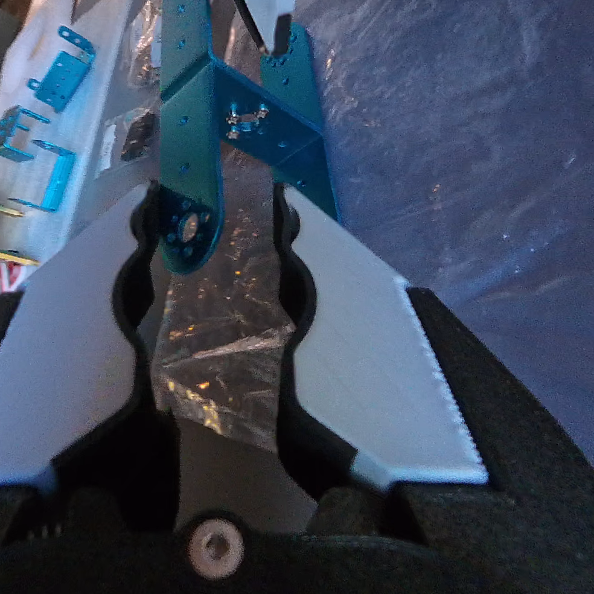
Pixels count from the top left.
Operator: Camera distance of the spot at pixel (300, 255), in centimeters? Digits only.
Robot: 10.4
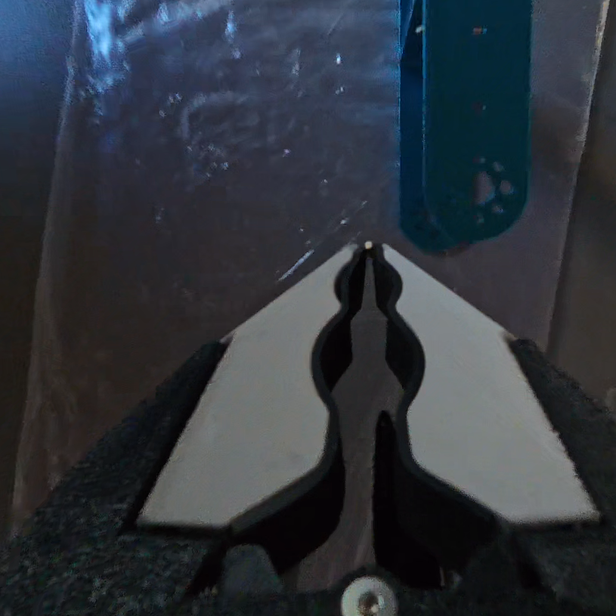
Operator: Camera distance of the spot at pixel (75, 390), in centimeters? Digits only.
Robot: 18.1
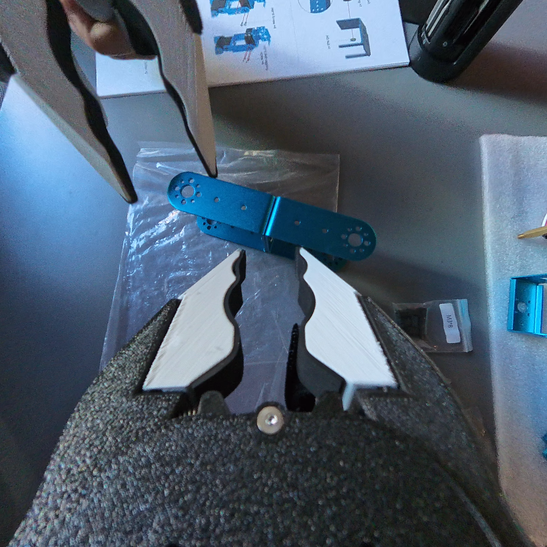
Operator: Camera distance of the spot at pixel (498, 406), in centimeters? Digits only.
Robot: 17.4
